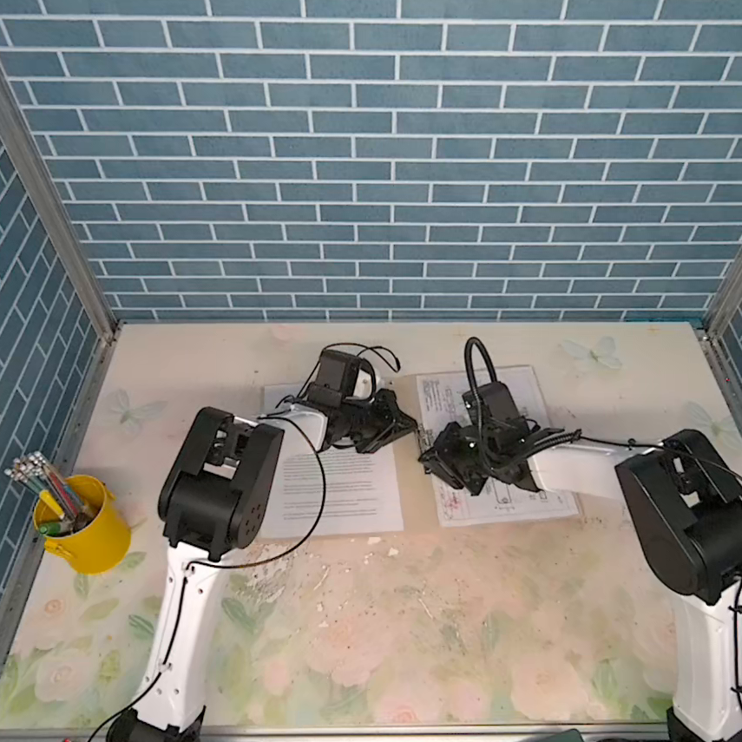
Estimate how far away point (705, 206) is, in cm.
108.4
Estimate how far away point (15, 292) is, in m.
0.987
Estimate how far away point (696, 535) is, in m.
0.555
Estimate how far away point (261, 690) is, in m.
0.816
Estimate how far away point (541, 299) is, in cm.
124.2
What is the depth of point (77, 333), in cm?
118.5
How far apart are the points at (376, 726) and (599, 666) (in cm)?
30.0
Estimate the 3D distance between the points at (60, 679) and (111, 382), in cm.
51.3
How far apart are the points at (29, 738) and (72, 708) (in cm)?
5.8
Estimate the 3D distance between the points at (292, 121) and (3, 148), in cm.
43.4
